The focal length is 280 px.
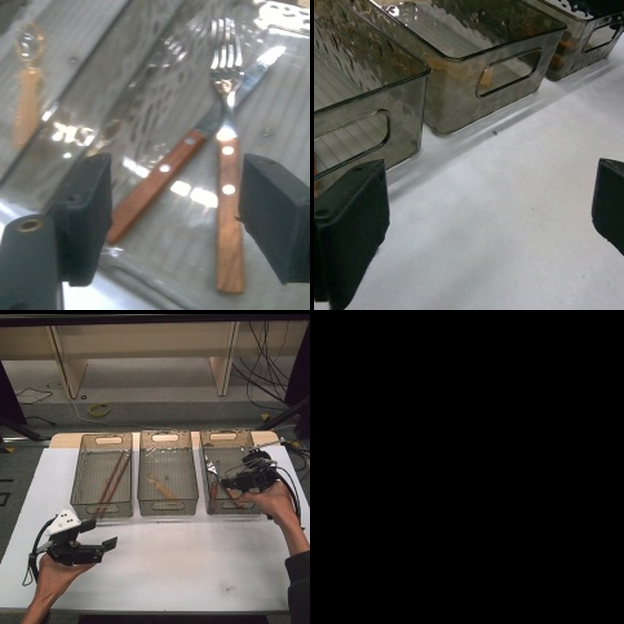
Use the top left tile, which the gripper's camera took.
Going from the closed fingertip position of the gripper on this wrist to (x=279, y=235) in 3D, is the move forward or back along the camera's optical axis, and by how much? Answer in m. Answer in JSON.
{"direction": "back", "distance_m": 0.036}

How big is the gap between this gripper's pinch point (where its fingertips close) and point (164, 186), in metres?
0.09

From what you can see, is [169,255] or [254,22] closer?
[169,255]

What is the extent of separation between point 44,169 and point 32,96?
0.10m

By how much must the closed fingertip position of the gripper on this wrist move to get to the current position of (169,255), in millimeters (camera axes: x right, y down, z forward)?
(3, 59, 72)

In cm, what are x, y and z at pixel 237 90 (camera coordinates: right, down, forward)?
(6.5, -5.2, 22.6)

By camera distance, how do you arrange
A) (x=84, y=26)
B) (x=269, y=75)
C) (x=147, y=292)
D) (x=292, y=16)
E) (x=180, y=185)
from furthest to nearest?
1. (x=84, y=26)
2. (x=292, y=16)
3. (x=269, y=75)
4. (x=180, y=185)
5. (x=147, y=292)

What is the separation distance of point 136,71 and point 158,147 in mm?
62

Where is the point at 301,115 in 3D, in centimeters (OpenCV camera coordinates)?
(10.9, -2.9, 21.0)

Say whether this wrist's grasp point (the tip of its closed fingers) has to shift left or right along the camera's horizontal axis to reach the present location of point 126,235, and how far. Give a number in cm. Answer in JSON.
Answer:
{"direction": "left", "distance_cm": 2.7}

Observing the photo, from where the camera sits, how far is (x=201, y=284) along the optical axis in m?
0.18

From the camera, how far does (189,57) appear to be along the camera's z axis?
24.1cm

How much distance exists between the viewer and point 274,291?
6.75 inches

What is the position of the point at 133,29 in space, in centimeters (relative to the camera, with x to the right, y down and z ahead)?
(-1.4, -8.5, 18.9)

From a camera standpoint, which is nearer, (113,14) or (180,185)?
(180,185)

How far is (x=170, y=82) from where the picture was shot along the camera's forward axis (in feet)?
0.76

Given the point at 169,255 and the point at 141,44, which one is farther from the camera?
the point at 141,44

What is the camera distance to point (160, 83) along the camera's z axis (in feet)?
0.75

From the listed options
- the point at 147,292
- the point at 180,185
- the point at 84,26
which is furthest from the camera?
the point at 84,26

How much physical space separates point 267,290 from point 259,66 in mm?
167

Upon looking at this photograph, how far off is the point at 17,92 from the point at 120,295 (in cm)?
19.9

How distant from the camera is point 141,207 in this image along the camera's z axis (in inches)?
7.46

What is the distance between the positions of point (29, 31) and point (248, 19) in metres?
0.21

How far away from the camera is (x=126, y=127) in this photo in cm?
21.4

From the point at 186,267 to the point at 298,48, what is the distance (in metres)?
0.20

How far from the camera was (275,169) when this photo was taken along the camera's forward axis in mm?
86

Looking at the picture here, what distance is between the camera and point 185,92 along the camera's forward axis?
0.23 meters
